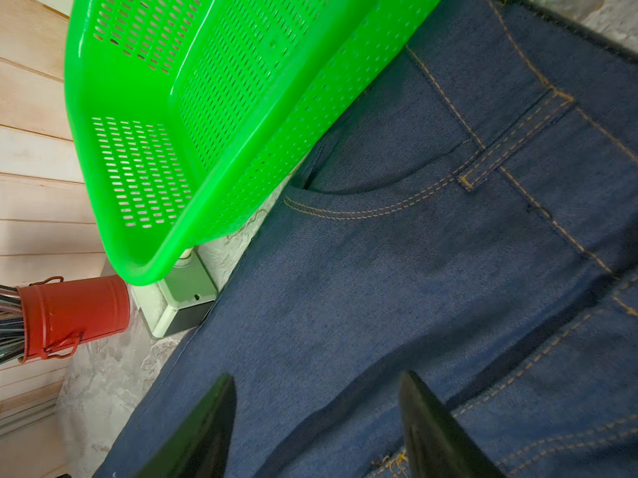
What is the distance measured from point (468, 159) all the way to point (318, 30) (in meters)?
0.110

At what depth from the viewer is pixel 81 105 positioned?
10.59 inches

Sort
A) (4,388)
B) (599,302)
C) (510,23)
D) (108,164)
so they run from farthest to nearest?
(4,388) > (108,164) > (510,23) > (599,302)

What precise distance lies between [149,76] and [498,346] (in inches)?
15.63

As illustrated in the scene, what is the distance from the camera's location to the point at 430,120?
17.1cm

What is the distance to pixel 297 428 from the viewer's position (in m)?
0.233

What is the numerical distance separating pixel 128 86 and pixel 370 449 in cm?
39.7

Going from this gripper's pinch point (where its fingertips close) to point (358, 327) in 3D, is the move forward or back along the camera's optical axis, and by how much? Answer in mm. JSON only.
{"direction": "forward", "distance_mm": 105}

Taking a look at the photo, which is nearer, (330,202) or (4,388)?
(330,202)

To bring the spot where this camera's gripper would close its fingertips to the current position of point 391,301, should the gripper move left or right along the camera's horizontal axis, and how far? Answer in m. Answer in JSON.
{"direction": "right", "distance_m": 0.050}

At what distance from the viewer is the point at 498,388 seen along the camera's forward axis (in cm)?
14.8

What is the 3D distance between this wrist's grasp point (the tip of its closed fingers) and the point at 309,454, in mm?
176

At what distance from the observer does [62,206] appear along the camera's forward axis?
398 mm

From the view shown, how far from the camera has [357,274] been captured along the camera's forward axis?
201mm

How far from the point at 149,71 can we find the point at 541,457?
444mm

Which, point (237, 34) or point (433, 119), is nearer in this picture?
point (433, 119)

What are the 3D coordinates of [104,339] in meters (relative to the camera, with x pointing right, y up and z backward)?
(-0.389, -0.170, -0.488)

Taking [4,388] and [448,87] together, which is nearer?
[448,87]

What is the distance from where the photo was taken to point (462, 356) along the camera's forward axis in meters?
0.160

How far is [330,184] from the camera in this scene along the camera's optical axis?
0.697 feet

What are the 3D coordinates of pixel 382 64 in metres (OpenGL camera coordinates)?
(0.040, 0.104, -0.170)

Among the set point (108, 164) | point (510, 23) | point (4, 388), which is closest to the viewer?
point (510, 23)

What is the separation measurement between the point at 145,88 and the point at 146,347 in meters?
0.329

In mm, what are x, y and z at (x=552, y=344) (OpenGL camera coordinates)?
(118, -50, -136)

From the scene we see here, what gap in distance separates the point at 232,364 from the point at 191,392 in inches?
3.50

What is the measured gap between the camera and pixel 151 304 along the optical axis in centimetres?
27.0

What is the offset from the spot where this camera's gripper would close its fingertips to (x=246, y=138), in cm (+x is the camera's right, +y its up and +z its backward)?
(-3.6, 9.5, -3.4)
